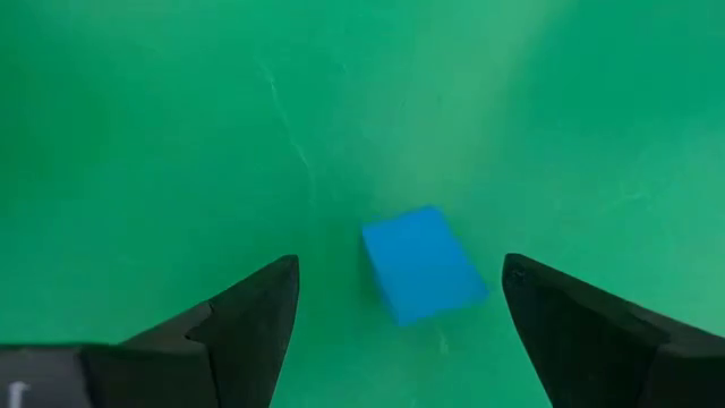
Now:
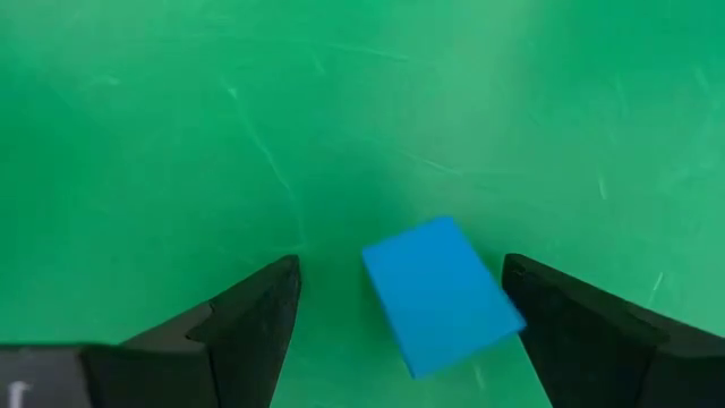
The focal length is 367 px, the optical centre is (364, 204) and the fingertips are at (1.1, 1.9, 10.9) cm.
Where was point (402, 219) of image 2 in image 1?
[400, 208]
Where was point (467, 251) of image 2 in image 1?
[450, 234]
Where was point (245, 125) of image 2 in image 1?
[279, 114]
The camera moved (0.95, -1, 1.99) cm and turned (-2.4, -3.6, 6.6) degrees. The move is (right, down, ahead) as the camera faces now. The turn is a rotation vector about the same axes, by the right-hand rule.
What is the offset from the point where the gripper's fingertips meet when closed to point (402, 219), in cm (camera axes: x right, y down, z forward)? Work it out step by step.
Match in image 1: (400, 208)
Lens distortion: small
With the camera's turn undone = (400, 208) rotated by (2.4, 3.6, -6.6) degrees = (423, 187)
Shift in y = 187 - 219 = -32 px
Pixels from centre = 187 - 204 = -17 px
Depth = (focal length · move down - pixels from centre · move ahead) / shift = (367 · (-1) - (-17) · 1.99) / (-32) = (-367 - (-33.83)) / (-32) = -333.17 / (-32) = 10.4 cm
Right of the camera = (x - centre x) · depth / focal length = (402 - 364) · 10.4 / 367 = 1.1 cm
Down from the camera = (y - centre y) · depth / focal length = (219 - 204) · 10.4 / 367 = 0.4 cm
Offset = (right, down, depth) - fingertips = (1.1, 0.4, 10.4) - (1.1, 1.9, 10.9) = (0.0, -1.5, -0.5) cm
Would closing now pinch that exact spot? maybe
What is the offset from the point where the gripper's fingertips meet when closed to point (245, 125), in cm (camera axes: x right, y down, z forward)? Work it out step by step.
Match in image 1: (279, 114)
Lens distortion: small
With the camera's turn undone = (279, 114) rotated by (2.4, 3.6, -6.6) degrees = (292, 108)
Shift in x = 292 - 245 = 47 px
Pixels from centre = 292 - 364 = -72 px
Depth = (focal length · move right - pixels from centre · move ahead) / shift = (367 · 0.95 - (-72) · 1.99) / 47 = (348.65 - (-143.28)) / 47 = 491.93 / 47 = 10.5 cm
Right of the camera = (x - centre x) · depth / focal length = (245 - 364) · 10.5 / 367 = -3.4 cm
Down from the camera = (y - centre y) · depth / focal length = (125 - 204) · 10.5 / 367 = -2.3 cm
Offset = (right, down, depth) - fingertips = (-3.4, -2.3, 10.5) - (1.1, 1.9, 10.9) = (-4.5, -4.2, -0.4) cm
Would closing now pinch that exact spot? no
